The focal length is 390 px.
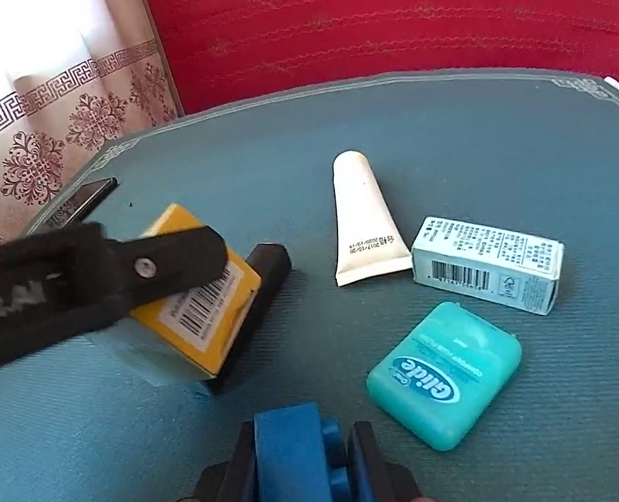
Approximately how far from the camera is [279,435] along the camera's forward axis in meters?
0.10

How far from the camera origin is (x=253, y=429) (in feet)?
0.34

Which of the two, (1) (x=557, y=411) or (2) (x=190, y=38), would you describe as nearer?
(1) (x=557, y=411)

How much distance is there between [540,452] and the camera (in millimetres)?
98

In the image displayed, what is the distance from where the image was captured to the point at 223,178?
317mm

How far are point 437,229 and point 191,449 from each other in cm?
13.6

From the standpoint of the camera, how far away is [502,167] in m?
0.24

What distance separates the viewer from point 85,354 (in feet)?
0.61

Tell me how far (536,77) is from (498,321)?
0.45m

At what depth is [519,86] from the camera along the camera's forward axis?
39.0cm

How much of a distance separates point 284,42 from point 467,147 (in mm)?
949

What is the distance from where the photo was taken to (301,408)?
4.18 inches

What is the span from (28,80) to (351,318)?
77.7cm

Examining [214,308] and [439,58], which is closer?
[214,308]

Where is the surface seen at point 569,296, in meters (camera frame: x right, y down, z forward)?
(0.115, 0.014, 0.145)

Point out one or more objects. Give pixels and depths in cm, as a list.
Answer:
- white tube (363, 217): 19.4 cm
- pale green carton (490, 262): 14.1 cm
- small blue toy brick (296, 472): 9.0 cm
- teal floss case (446, 373): 11.6 cm

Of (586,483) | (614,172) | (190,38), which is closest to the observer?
(586,483)

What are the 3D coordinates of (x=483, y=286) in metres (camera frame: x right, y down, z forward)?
(0.071, 0.012, 0.148)
